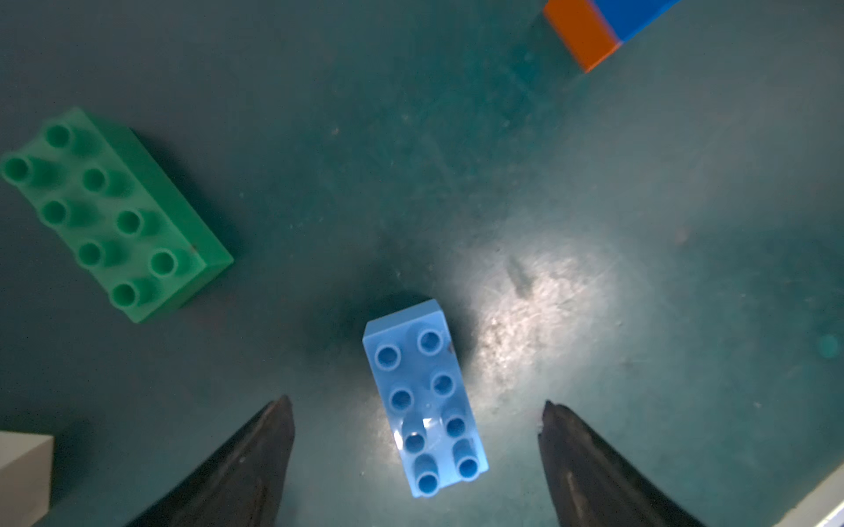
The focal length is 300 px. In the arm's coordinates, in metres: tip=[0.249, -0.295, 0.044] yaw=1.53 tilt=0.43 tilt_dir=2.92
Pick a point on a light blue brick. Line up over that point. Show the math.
Light blue brick: pixel (409, 346)
Spot straight below the gripper: (416, 400)
Error right in the image ≈ -0.003 m
Error up in the image ≈ 0.019 m
Image right, in the arm's axes = (cos(yaw), sin(yaw)) = (cos(1.53), sin(1.53)) = (0.041, 0.999)
Image up, in the arm's axes = (-sin(yaw), cos(yaw)) = (-0.999, 0.041)
Move = error right * image right + error up * image up = -0.003 * (0.041, 0.999) + 0.019 * (-0.999, 0.041) = (-0.019, -0.002) m
New position = tip + move = (0.249, -0.295) + (-0.019, -0.002) = (0.230, -0.297) m
Length of the move = sqrt((-0.019)^2 + (-0.002)^2) = 0.019 m
Lined up already (within 0.02 m)? 0.019 < 0.02, so yes
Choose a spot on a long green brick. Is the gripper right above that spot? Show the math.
Long green brick: pixel (92, 182)
Spot straight below the gripper: (416, 400)
Error right in the image ≈ -0.106 m
Error up in the image ≈ 0.073 m
Image right, in the arm's axes = (cos(yaw), sin(yaw)) = (cos(1.53), sin(1.53)) = (0.041, 0.999)
Image up, in the arm's axes = (-sin(yaw), cos(yaw)) = (-0.999, 0.041)
Move = error right * image right + error up * image up = -0.106 * (0.041, 0.999) + 0.073 * (-0.999, 0.041) = (-0.077, -0.103) m
New position = tip + move = (0.249, -0.295) + (-0.077, -0.103) = (0.172, -0.398) m
Length of the move = sqrt((-0.077)^2 + (-0.103)^2) = 0.129 m
Lined up (within 0.02 m)? 0.129 >= 0.02, so no
